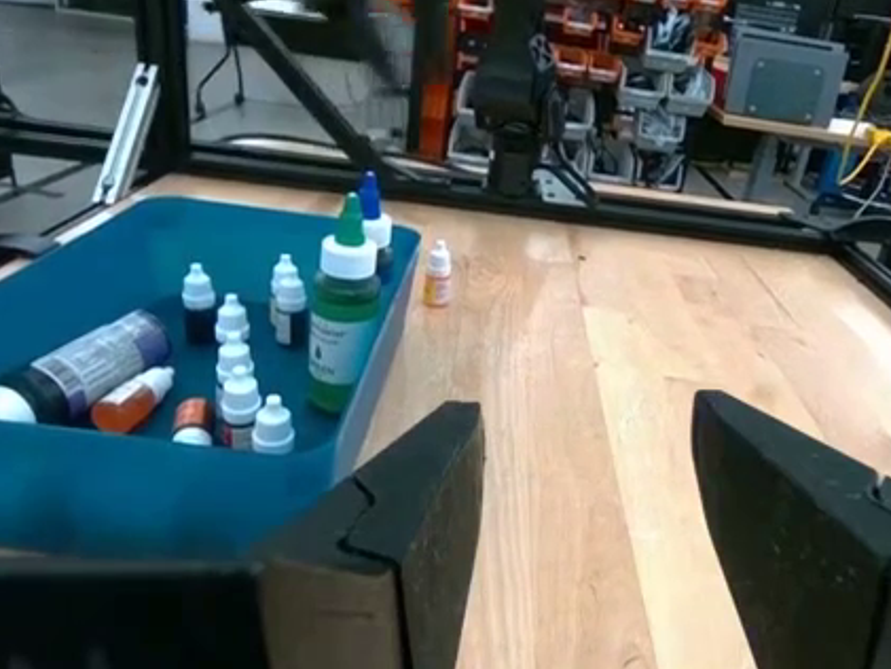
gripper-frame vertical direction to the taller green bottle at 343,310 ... down
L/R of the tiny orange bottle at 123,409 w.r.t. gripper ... left
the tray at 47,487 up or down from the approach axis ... down
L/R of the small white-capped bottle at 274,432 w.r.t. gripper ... left
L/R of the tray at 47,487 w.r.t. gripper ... left
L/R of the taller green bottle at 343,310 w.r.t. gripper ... left
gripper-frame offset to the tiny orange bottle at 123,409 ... left by 19.9 centimeters / down by 10.4 centimeters / forward by 18.5 centimeters
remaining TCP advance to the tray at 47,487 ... 10.0 centimeters
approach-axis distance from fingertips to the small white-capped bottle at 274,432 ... 15.2 centimeters
